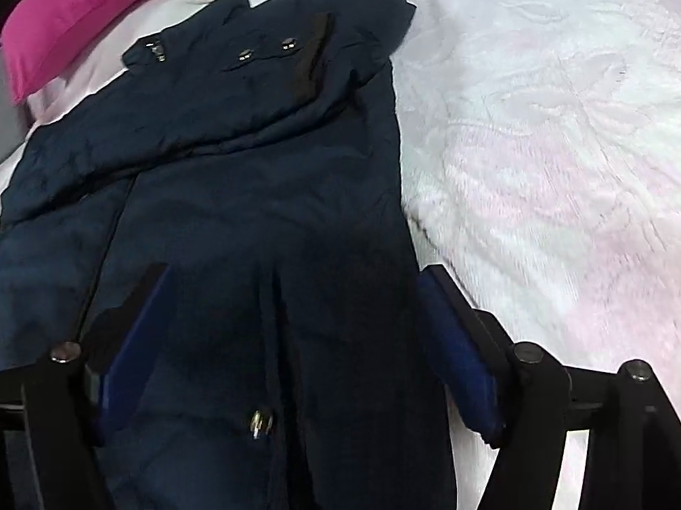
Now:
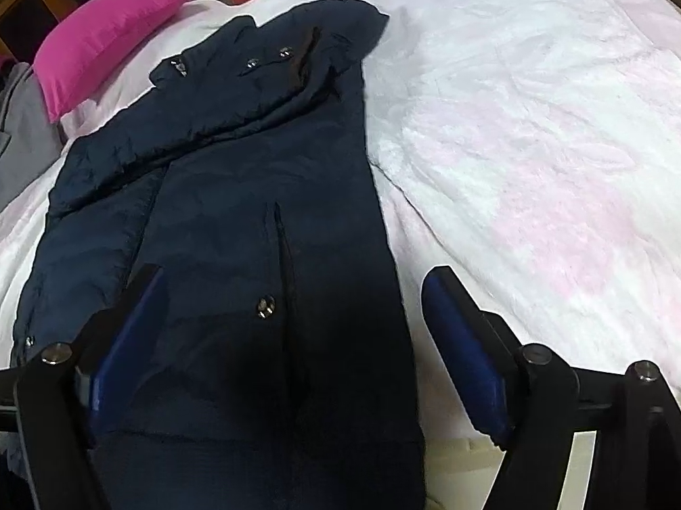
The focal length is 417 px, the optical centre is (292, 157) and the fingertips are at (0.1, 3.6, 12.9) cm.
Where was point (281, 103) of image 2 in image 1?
[283, 115]
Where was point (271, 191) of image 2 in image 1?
[267, 243]
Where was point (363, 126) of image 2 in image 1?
[396, 161]
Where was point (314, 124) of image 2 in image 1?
[327, 150]
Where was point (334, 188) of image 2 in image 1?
[355, 252]
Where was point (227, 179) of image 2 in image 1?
[208, 215]
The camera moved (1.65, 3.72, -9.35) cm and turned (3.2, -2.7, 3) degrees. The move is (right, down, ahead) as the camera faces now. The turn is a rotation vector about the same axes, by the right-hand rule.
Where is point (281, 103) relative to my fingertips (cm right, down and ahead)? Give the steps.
In image 1: (283, 115)
Lens distortion: small
Without the rotation = (283, 115) rotated by (-3.2, 2.7, -3) degrees = (301, 138)
Disparity in y = 138 - 103 = 35 px
Pixels from centre = 138 - 157 = -19 px
Depth = (focal length * move down - pixels from centre * move ahead) / disparity = (417 * 3.72 - (-19) * (-9.35)) / 35 = (1551.24 - 177.65) / 35 = 1373.59 / 35 = 39.2 cm
Right of the camera = (x - centre x) * depth / focal length = (281 - 292) * 39.2 / 417 = -1.0 cm
Down from the camera = (y - centre y) * depth / focal length = (103 - 157) * 39.2 / 417 = -5.1 cm
From the fingertips = (right, down, depth) - fingertips = (-1.0, -5.1, 39.2) - (0.1, 3.6, 12.9) = (-1.1, -8.7, 26.3) cm
Between the fingers? no
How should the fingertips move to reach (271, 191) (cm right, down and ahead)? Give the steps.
In image 1: (267, 243)
Lens distortion: small
Without the rotation = (267, 243) rotated by (-3.2, 2.7, -3) degrees = (292, 268)
Disparity in y = 268 - 191 = 77 px
Pixels from centre = 268 - 157 = 111 px
Depth = (focal length * move down - pixels from centre * move ahead) / disparity = (417 * 3.72 - 111 * (-9.35)) / 77 = (1551.24 - (-1037.85)) / 77 = 2589.09 / 77 = 33.6 cm
Right of the camera = (x - centre x) * depth / focal length = (271 - 292) * 33.6 / 417 = -1.7 cm
Down from the camera = (y - centre y) * depth / focal length = (191 - 157) * 33.6 / 417 = 2.7 cm
From the fingertips = (right, down, depth) - fingertips = (-1.7, 2.7, 33.6) - (0.1, 3.6, 12.9) = (-1.8, -0.9, 20.7) cm
Between the fingers? no
